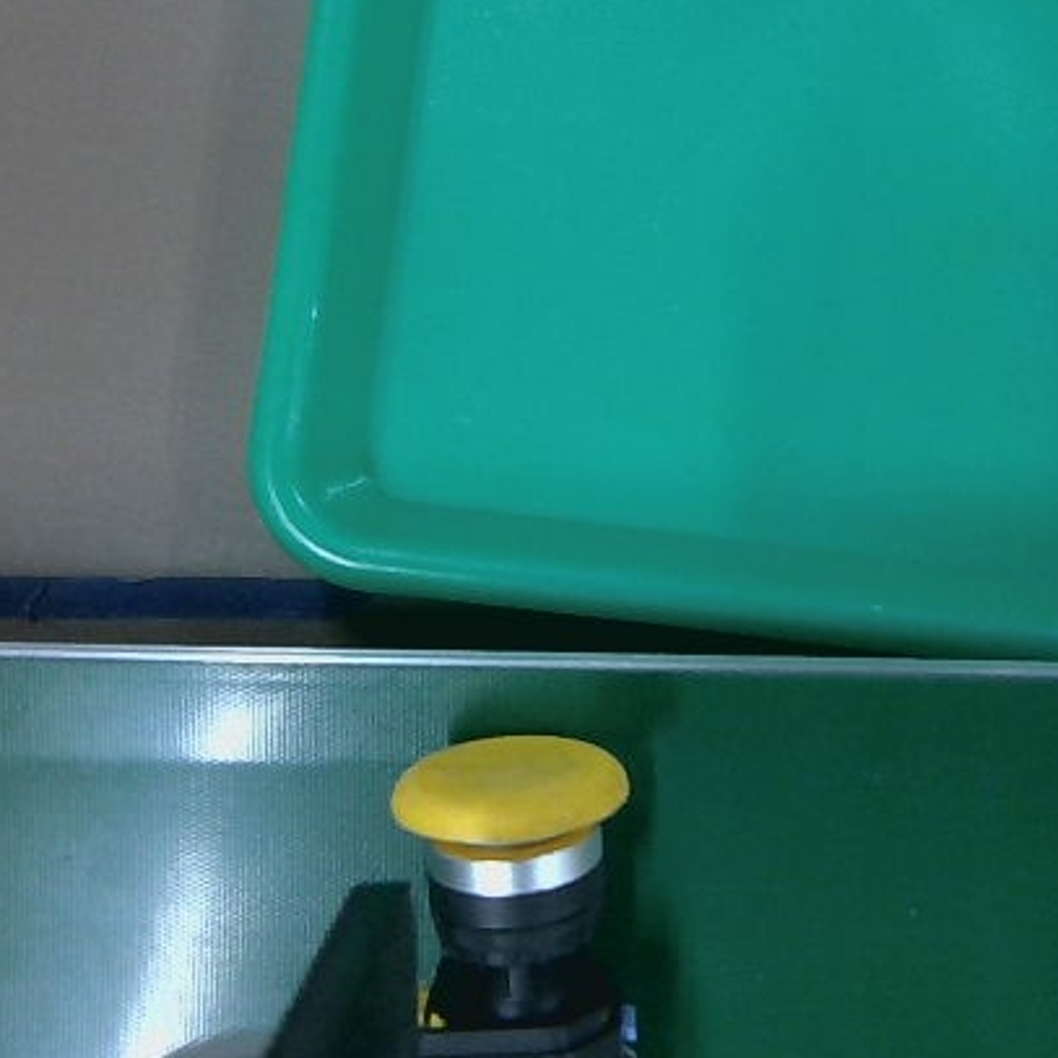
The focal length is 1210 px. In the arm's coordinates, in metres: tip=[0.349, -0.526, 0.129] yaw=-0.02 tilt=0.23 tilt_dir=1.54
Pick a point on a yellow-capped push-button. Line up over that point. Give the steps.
Yellow-capped push-button: pixel (500, 794)
Spot straight below the gripper: (709, 838)
Offset right in the picture ≈ -0.034 m
Offset up in the picture ≈ 0.012 m
Picture right, in the arm's axes = (cos(yaw), sin(yaw)) = (cos(-0.02), sin(-0.02)) = (1.000, -0.020)
Picture up, in the arm's axes = (-sin(yaw), cos(yaw)) = (0.020, 1.000)
Move = offset right × picture right + offset up × picture up = -0.034 × (1.000, -0.020) + 0.012 × (0.020, 1.000) = (-0.034, 0.013) m
New position = tip + move = (0.349, -0.526) + (-0.034, 0.013) = (0.315, -0.513) m
Length of the move = √((-0.034)² + 0.013²) = 0.036 m
Already lined up (within 0.02 m)? 0.036 ≥ 0.02, so no
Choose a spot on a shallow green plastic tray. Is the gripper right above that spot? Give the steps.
Shallow green plastic tray: pixel (848, 248)
Spot straight below the gripper: (709, 838)
Offset right in the picture ≈ 0.040 m
Offset up in the picture ≈ 0.129 m
Picture right, in the arm's axes = (cos(yaw), sin(yaw)) = (cos(-0.02), sin(-0.02)) = (1.000, -0.020)
Picture up, in the arm's axes = (-sin(yaw), cos(yaw)) = (0.020, 1.000)
Move = offset right × picture right + offset up × picture up = 0.040 × (1.000, -0.020) + 0.129 × (0.020, 1.000) = (0.043, 0.128) m
New position = tip + move = (0.349, -0.526) + (0.043, 0.128) = (0.392, -0.398) m
Length of the move = √(0.043² + 0.128²) = 0.135 m
Lined up (within 0.02 m)? 0.135 ≥ 0.02, so no
